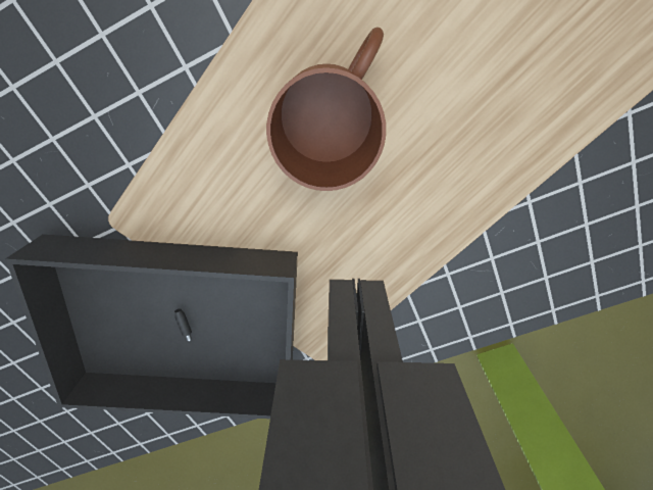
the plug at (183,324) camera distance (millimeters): 457
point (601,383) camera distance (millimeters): 1713
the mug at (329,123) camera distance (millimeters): 359
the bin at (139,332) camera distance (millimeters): 478
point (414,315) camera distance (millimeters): 470
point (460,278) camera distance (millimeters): 445
